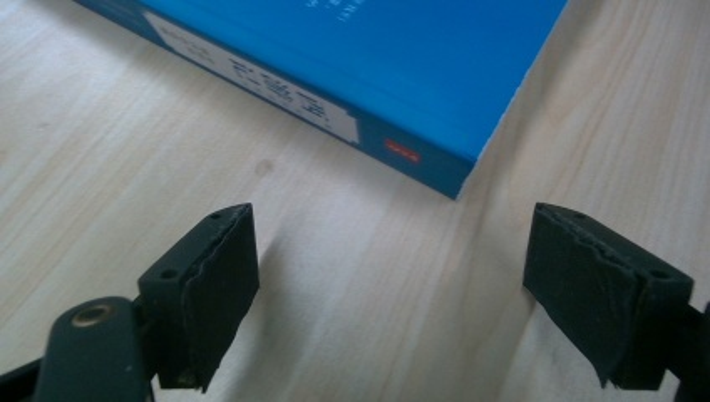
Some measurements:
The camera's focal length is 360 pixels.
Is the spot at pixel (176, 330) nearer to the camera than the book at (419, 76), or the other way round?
The spot at pixel (176, 330)
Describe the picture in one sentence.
A thick blue book lies on a light wooden surface, with the two black jaws of a gripper open in front of it.
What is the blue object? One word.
Book
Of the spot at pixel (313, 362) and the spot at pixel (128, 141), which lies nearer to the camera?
The spot at pixel (313, 362)
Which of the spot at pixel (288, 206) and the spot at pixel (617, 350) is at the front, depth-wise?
The spot at pixel (617, 350)
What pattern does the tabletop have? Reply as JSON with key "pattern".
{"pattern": "wood grain"}
